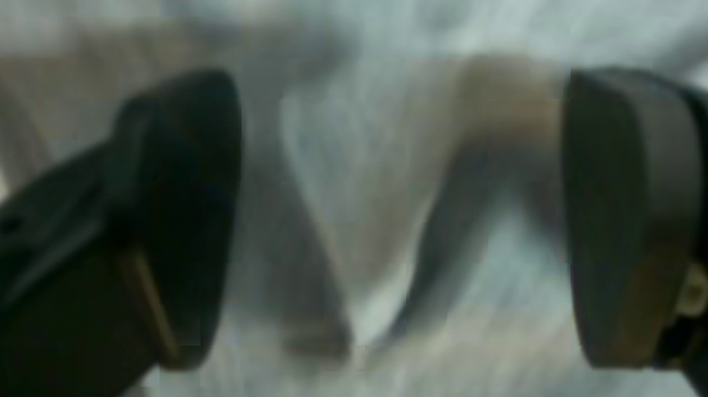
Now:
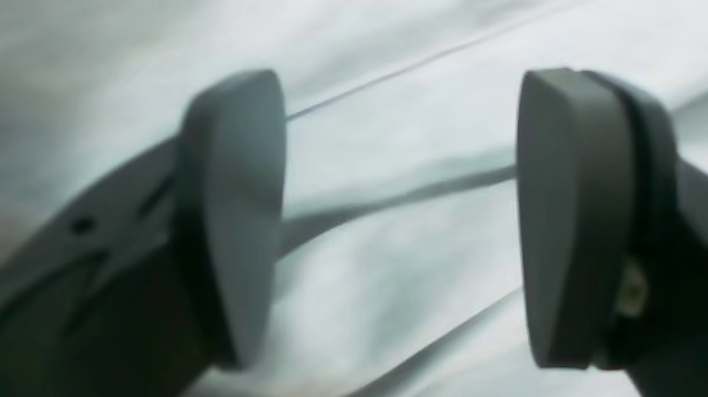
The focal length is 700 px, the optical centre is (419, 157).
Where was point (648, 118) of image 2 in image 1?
on the gripper
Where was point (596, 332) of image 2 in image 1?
on the gripper
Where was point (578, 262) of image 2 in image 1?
on the gripper
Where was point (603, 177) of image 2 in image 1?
on the gripper
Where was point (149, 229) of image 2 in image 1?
on the gripper
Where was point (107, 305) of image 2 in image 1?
on the gripper
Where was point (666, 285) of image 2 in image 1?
on the gripper
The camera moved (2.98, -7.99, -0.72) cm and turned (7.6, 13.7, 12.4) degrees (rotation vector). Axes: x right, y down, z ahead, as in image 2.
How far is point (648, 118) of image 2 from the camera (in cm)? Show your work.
Same point in image 1: it moves with the camera, so can't triangulate
Depth ≈ 8.8 cm
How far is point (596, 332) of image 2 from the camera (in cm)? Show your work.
Same point in image 1: it moves with the camera, so can't triangulate
Depth ≈ 8.9 cm
